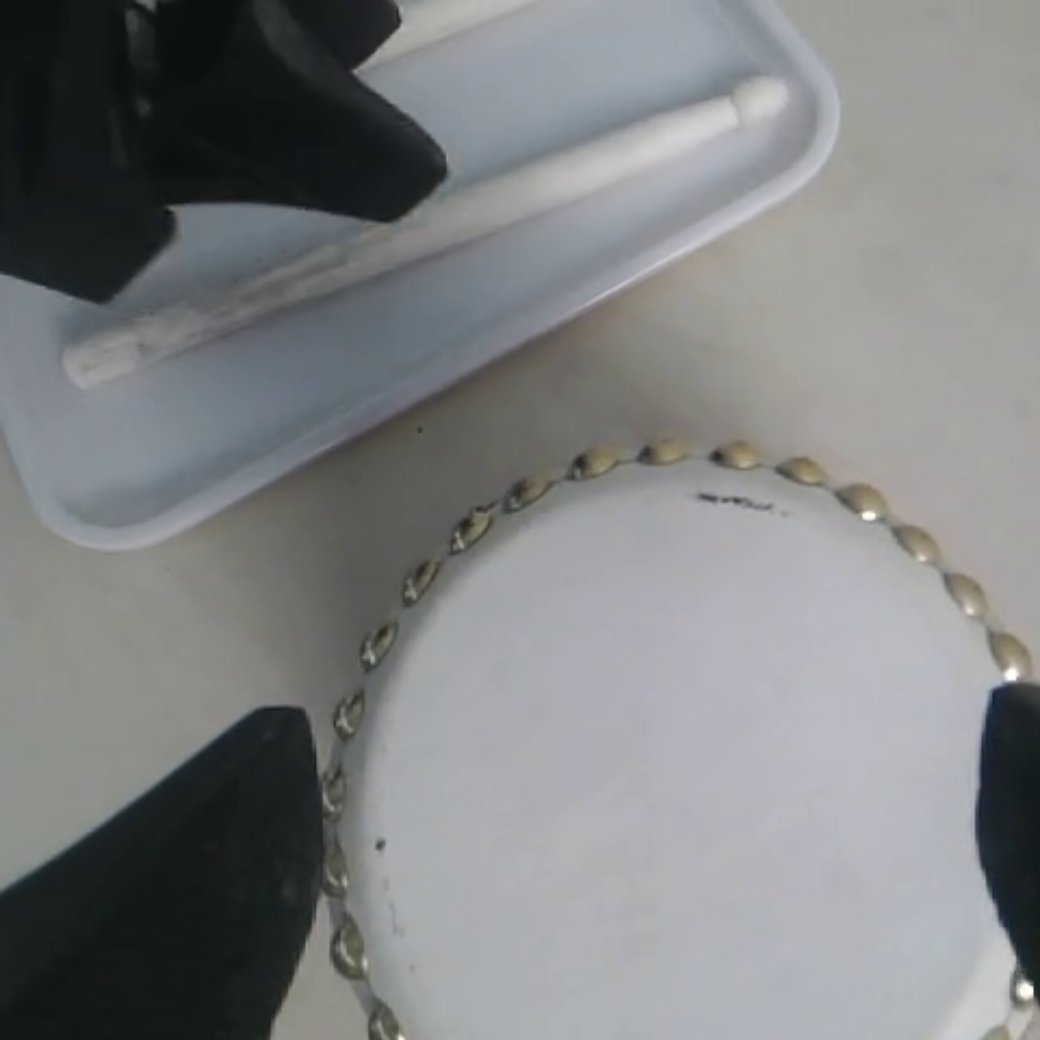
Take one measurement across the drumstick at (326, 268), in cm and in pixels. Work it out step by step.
Real size ≈ 23.5 cm
Opposite edges: (65, 369), (787, 92)
Size in pixels = sqrt((787 - 65)^2 + (369 - 92)^2) = 773 px
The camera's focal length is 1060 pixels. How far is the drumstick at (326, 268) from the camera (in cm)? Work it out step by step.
Distance = focal length * real size / size in pixels = 1060 * 23.5 / 773 = 32.2 cm
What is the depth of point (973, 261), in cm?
31.0
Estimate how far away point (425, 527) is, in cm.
30.1
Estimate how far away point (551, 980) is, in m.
0.161
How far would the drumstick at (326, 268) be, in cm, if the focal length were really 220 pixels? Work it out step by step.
Distance = focal length * real size / size in pixels = 220 * 23.5 / 773 = 6.7 cm
